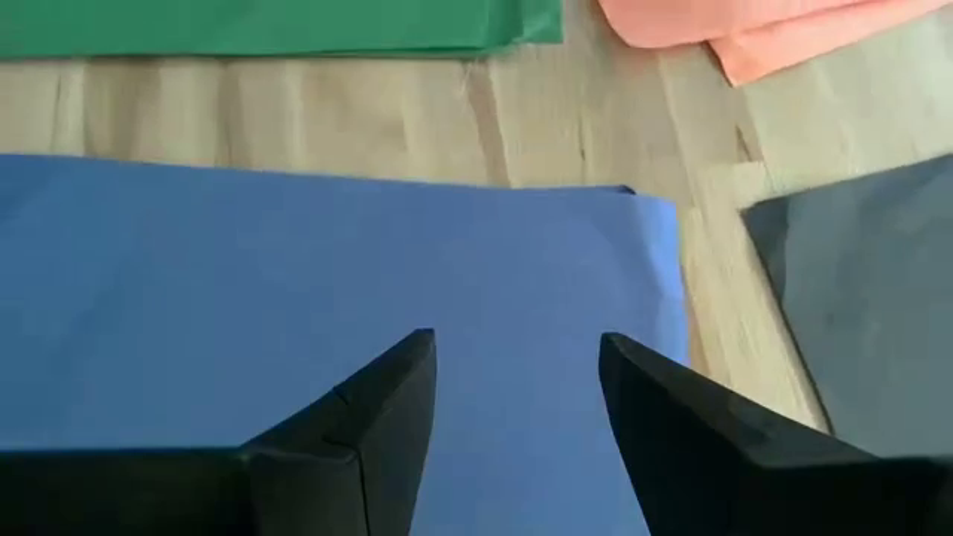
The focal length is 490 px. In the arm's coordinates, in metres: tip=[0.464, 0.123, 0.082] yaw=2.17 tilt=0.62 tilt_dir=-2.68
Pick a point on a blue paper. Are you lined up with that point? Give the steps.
Blue paper: pixel (210, 288)
Spot straight below the gripper: (482, 370)
Offset right in the image ~ -0.109 m
Offset up in the image ~ 0.031 m
Image right, in the arm's axes = (cos(yaw), sin(yaw)) = (cos(2.17), sin(2.17)) = (-0.564, 0.826)
Image up, in the arm's axes = (-sin(yaw), cos(yaw)) = (-0.826, -0.564)
Move = offset right * image right + offset up * image up = -0.109 * (-0.564, 0.826) + 0.031 * (-0.826, -0.564) = (0.036, -0.108) m
Target = tip + move = (0.464, 0.123) + (0.036, -0.108) = (0.500, 0.015) m
Distance to move = sqrt(0.036**2 + (-0.108)**2) = 0.114 m
Lined up (within 0.02 m)? 0.114 >= 0.02, so no
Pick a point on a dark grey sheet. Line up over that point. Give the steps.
Dark grey sheet: pixel (852, 237)
Spot straight below the gripper: (482, 370)
Offset right in the image ~ 0.184 m
Offset up in the image ~ 0.065 m
Image right, in the arm's axes = (cos(yaw), sin(yaw)) = (cos(2.17), sin(2.17)) = (-0.564, 0.826)
Image up, in the arm's axes = (-sin(yaw), cos(yaw)) = (-0.826, -0.564)
Move = offset right * image right + offset up * image up = 0.184 * (-0.564, 0.826) + 0.065 * (-0.826, -0.564) = (-0.157, 0.115) m
Target = tip + move = (0.464, 0.123) + (-0.157, 0.115) = (0.307, 0.238) m
Distance to move = sqrt((-0.157)**2 + 0.115**2) = 0.195 m
Lined up already (within 0.02 m)? 0.195 >= 0.02, so no
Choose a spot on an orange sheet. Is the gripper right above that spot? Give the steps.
Orange sheet: pixel (760, 51)
Spot straight below the gripper: (482, 370)
Offset right in the image ~ 0.149 m
Offset up in the image ~ 0.167 m
Image right, in the arm's axes = (cos(yaw), sin(yaw)) = (cos(2.17), sin(2.17)) = (-0.564, 0.826)
Image up, in the arm's axes = (-sin(yaw), cos(yaw)) = (-0.826, -0.564)
Move = offset right * image right + offset up * image up = 0.149 * (-0.564, 0.826) + 0.167 * (-0.826, -0.564) = (-0.222, 0.029) m
Target = tip + move = (0.464, 0.123) + (-0.222, 0.029) = (0.242, 0.152) m
Distance to move = sqrt((-0.222)**2 + 0.029**2) = 0.224 m
Lined up (within 0.02 m)? 0.224 >= 0.02, so no
